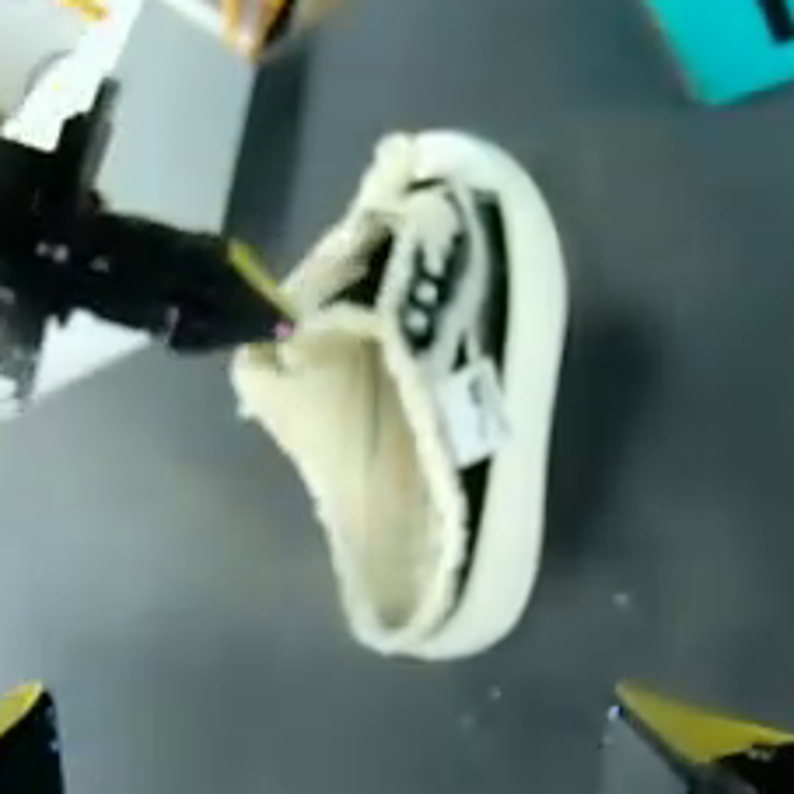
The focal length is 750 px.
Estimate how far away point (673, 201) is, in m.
0.31
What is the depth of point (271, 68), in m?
0.63
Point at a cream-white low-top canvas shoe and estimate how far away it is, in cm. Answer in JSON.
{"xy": [421, 403], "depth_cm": 26.5}
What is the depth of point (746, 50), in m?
0.27
